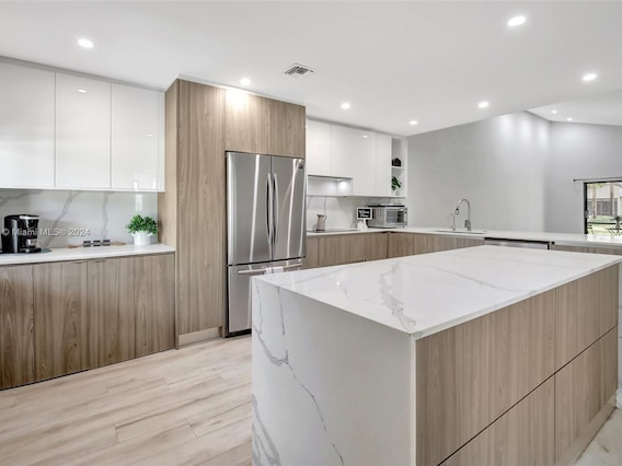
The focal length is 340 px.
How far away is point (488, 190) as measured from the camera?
7.22 m

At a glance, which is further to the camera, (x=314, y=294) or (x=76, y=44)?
(x=76, y=44)

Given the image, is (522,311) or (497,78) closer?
(522,311)

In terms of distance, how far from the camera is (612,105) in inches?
222

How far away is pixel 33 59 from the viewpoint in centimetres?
265

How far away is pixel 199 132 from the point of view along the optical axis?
124 inches

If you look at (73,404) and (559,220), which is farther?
(559,220)

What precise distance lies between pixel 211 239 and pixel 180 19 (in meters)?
1.79

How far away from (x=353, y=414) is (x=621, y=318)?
2118 mm

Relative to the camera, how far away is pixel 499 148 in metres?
7.42

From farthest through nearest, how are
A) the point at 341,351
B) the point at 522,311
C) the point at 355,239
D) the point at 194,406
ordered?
1. the point at 355,239
2. the point at 194,406
3. the point at 522,311
4. the point at 341,351

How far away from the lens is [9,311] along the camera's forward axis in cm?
232

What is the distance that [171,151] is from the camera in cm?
316

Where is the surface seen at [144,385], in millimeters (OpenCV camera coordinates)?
(-1211, 1105, 2443)

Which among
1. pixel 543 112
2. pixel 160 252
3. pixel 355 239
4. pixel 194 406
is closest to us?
pixel 194 406

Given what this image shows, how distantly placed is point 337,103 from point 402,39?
1.51 m

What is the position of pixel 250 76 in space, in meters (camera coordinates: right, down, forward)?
(-0.56, -1.43, 3.11)

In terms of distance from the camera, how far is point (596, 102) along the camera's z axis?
18.4 ft

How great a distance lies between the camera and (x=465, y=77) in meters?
3.22

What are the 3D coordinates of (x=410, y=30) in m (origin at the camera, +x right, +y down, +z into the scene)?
(0.67, -1.39, 2.37)

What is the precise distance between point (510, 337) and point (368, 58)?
2.40 metres

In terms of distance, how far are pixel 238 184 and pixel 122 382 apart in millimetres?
1911

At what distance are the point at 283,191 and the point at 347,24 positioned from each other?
173 cm
